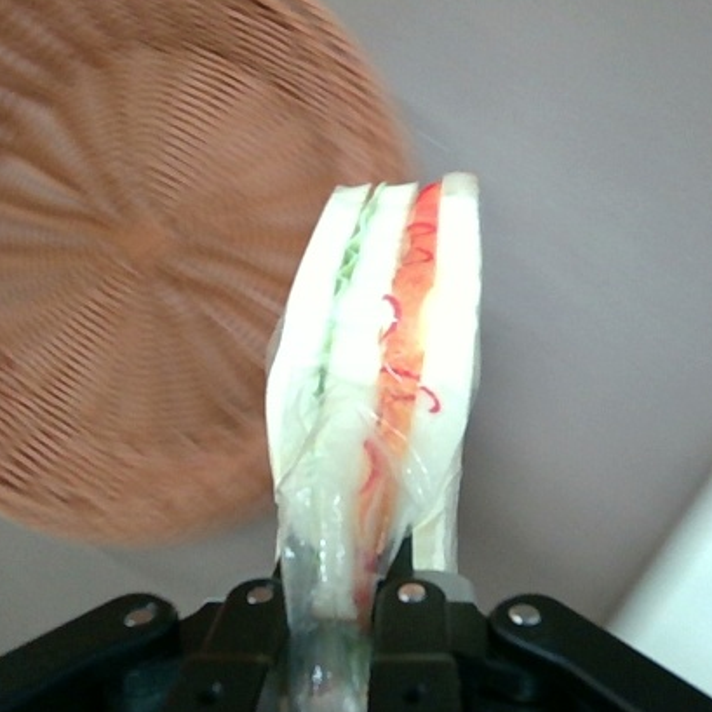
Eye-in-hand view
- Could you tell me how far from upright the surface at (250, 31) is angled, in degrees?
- 30°
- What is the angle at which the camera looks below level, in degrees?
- 79°
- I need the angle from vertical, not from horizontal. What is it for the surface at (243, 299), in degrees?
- 87°
